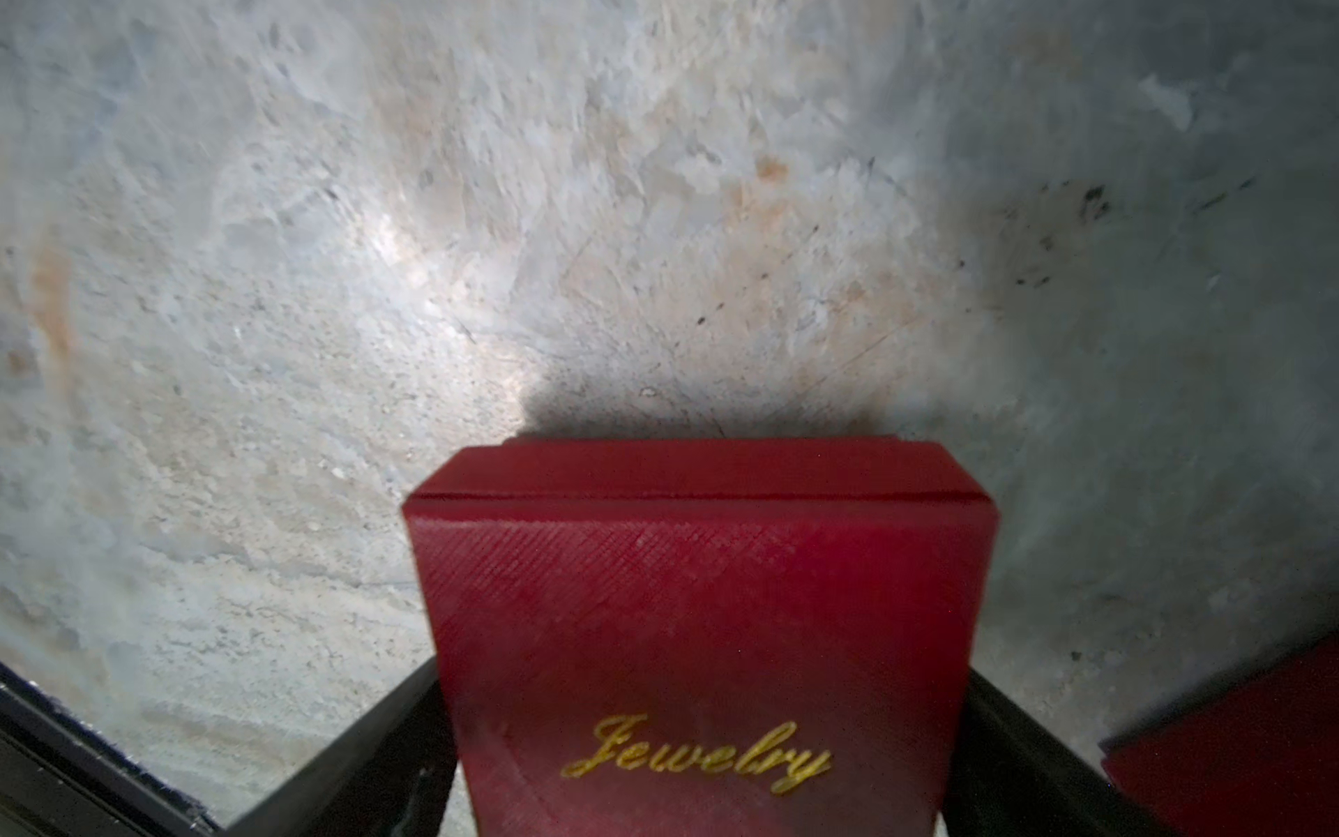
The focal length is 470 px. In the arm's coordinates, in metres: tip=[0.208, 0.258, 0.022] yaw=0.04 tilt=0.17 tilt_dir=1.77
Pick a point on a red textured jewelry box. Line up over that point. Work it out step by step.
Red textured jewelry box: pixel (696, 593)
Where the gripper would land: (684, 682)
Gap right in the image ≈ 0.002 m
Gap up in the image ≈ 0.032 m
Image right, in the arm's axes = (cos(yaw), sin(yaw)) = (cos(0.04), sin(0.04)) = (0.999, 0.040)
Image up, in the arm's axes = (-sin(yaw), cos(yaw)) = (-0.040, 0.999)
Move = gap right * image right + gap up * image up = 0.002 * (0.999, 0.040) + 0.032 * (-0.040, 0.999) = (0.001, 0.032) m
New position = tip + move = (0.208, 0.258) + (0.001, 0.032) = (0.209, 0.290) m
Length of the move = sqrt(0.001^2 + 0.032^2) = 0.032 m
Lined up before the move (within 0.02 m)? 0.032 >= 0.02, so no
